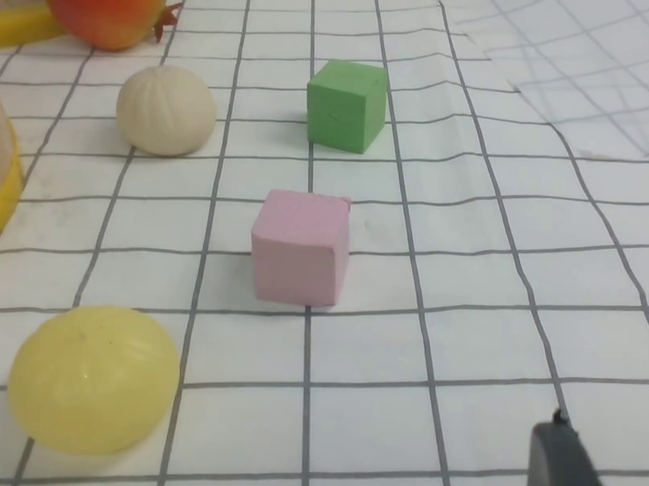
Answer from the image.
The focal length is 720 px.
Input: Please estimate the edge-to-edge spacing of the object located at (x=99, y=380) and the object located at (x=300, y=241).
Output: 5.3 cm
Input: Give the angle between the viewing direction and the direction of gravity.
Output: 51°
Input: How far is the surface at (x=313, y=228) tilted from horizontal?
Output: 2°
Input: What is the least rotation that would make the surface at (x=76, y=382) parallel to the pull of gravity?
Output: 56°
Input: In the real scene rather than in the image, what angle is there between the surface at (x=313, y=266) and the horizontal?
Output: 89°
